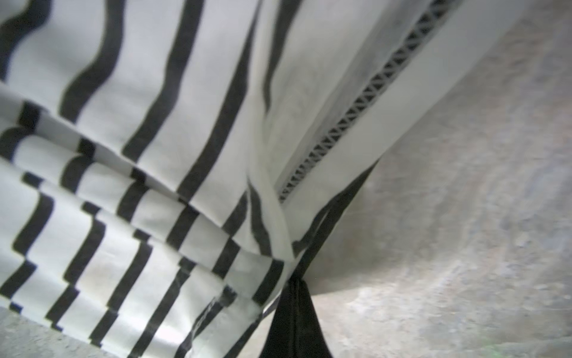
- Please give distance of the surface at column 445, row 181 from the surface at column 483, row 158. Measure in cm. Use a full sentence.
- The distance of the surface at column 445, row 181 from the surface at column 483, row 158 is about 1.3 cm.
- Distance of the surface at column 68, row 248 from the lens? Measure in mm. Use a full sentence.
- The surface at column 68, row 248 has a depth from the camera of 78 mm.
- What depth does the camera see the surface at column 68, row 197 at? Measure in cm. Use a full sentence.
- In this image, the depth of the surface at column 68, row 197 is roughly 6.9 cm.
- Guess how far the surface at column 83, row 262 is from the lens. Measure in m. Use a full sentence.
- Looking through the camera, the surface at column 83, row 262 is about 0.082 m away.
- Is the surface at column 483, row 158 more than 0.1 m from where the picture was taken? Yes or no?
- No.
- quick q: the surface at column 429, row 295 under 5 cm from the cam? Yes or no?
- No.
